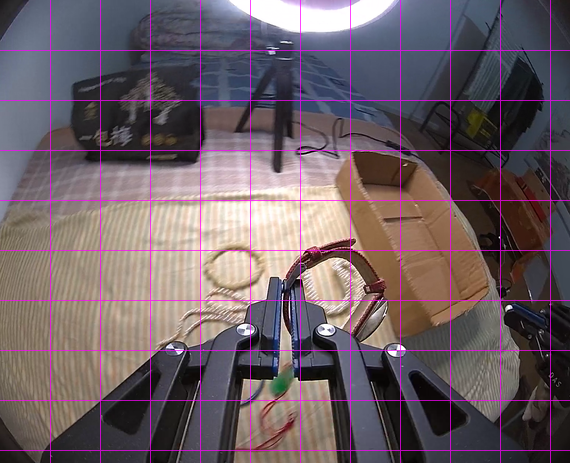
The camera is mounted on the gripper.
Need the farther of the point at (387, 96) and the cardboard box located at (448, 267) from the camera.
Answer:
The point at (387, 96).
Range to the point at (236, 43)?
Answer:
Approximately 72.5 centimeters.
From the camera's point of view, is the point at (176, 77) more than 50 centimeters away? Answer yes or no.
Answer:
No.
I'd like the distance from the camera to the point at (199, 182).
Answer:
Approximately 30.0 centimeters.
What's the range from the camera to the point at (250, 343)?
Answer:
Approximately 7.6 centimeters.
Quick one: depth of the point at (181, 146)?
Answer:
Approximately 29.1 centimeters.
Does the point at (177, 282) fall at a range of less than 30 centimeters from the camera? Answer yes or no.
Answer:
Yes.
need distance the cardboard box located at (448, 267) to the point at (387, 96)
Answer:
Approximately 188.5 centimeters.
